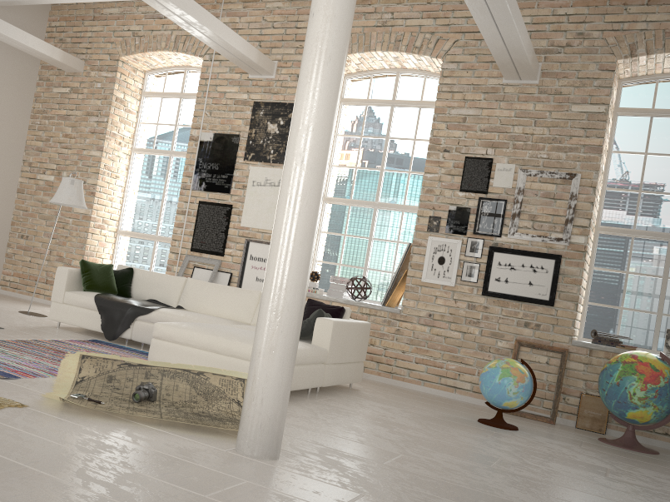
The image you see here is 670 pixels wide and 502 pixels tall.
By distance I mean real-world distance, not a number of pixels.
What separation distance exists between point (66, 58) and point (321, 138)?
7.68 m

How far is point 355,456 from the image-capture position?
14.5 feet

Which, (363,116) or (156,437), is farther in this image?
(363,116)

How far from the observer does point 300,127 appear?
156 inches

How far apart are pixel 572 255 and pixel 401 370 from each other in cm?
214

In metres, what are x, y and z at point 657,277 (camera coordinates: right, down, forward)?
(3.32, 0.28, 8.40)

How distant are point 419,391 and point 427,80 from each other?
12.6 feet

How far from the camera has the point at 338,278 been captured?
30.3 ft

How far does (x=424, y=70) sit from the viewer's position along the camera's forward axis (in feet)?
31.0

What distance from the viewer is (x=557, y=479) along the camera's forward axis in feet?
16.2

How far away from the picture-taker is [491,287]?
8269 mm

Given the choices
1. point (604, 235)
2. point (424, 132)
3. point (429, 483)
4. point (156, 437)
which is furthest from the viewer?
point (424, 132)

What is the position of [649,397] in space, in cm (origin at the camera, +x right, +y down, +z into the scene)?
(265, 125, 688)

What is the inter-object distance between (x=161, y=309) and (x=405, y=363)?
2.83 m

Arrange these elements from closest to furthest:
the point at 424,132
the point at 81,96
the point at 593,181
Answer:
1. the point at 593,181
2. the point at 424,132
3. the point at 81,96

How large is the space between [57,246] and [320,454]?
24.4 feet

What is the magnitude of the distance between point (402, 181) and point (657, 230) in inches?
110

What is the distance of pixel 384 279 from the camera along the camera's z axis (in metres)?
9.42

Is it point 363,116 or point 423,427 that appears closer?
point 423,427

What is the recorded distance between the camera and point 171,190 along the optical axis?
10.7 metres

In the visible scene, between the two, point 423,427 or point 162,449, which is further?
point 423,427

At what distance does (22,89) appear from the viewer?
35.1 feet

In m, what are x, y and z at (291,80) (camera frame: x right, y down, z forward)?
(-0.55, -2.15, 9.38)
